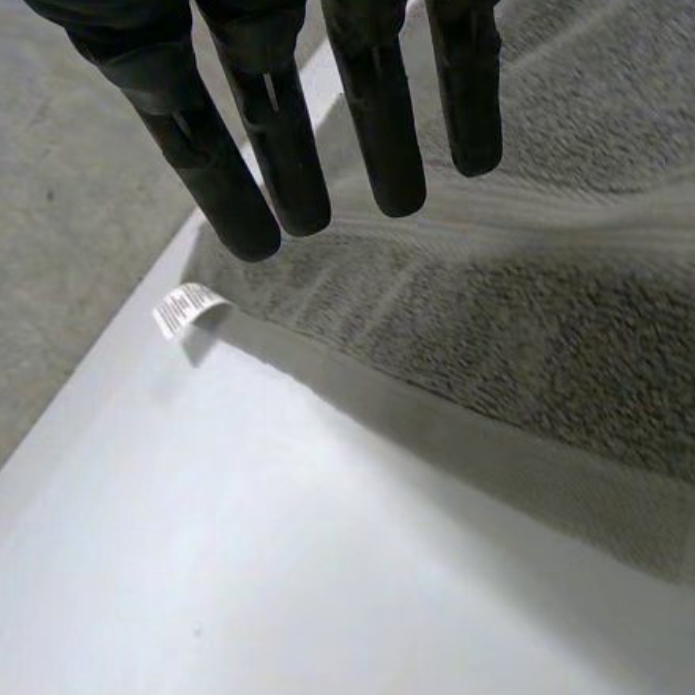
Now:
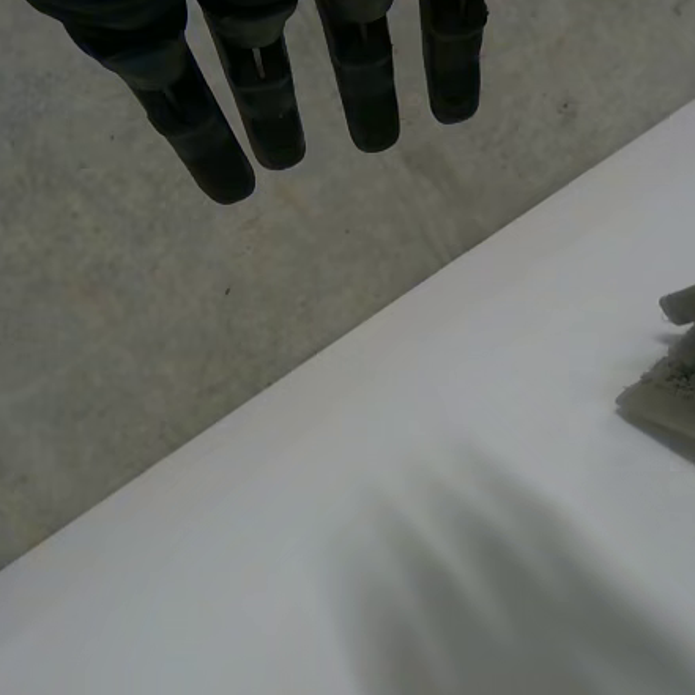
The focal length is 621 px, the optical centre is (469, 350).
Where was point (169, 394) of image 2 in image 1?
[38, 322]
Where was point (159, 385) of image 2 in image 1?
[23, 315]
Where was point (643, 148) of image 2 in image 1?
out of view
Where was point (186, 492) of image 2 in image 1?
[94, 395]
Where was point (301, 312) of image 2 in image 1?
[142, 196]
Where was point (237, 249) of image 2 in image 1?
[40, 147]
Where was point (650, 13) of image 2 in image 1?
out of view
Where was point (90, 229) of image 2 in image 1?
out of view
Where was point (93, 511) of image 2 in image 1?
[13, 458]
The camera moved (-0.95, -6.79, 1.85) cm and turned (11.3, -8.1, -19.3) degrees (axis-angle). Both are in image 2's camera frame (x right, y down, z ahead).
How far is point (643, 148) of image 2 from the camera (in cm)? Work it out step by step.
Match in image 1: out of view, so can't triangulate
Estimated depth ≈ 69.6 cm
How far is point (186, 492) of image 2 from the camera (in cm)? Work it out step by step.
Match in image 1: (94, 395)
Lens distortion: small
Without the rotation = (94, 395) rotated by (-11.3, 8.1, 19.3) degrees = (186, 404)
Parallax in y = 404 − 492 = -88 px
Pixels from centre = 404 − 350 = 54 px
Depth = (focal length × move down − pixels from centre × move ahead) / parallax = (621 × (-6.79) − 54 × 1.85) / (-88) = (-4216.59 − 99.9) / (-88) = -4316.49 / (-88) = 49.1 cm
